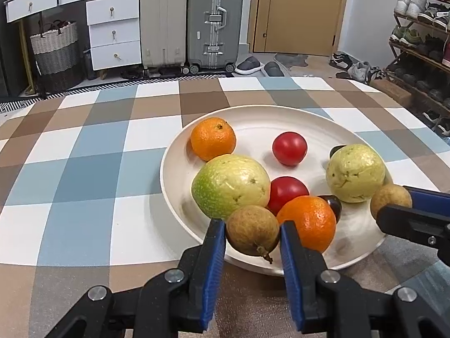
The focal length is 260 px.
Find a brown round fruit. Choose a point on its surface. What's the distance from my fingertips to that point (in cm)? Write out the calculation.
Where the fingertips would meet: at (252, 227), depth ≈ 13.1 cm
Brown round fruit: at (252, 231), depth ≈ 11.0 cm
Forward = object depth − fingertip depth = 11.0 − 13.1 = -2.1 cm
Right of the fingertips ≈ 0.0 cm
Down from the fingertips ≈ -0.3 cm
Distance = √(forward² + right² + down²) = √((-2.1)² + 0.0² + (-0.3)²) = 2.1 cm
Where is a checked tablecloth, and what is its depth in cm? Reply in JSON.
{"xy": [72, 166], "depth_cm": 21.2}
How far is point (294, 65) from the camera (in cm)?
219.8
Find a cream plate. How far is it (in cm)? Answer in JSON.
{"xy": [348, 254], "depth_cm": 16.3}
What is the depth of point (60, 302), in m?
0.11
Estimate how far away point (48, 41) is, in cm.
118.1
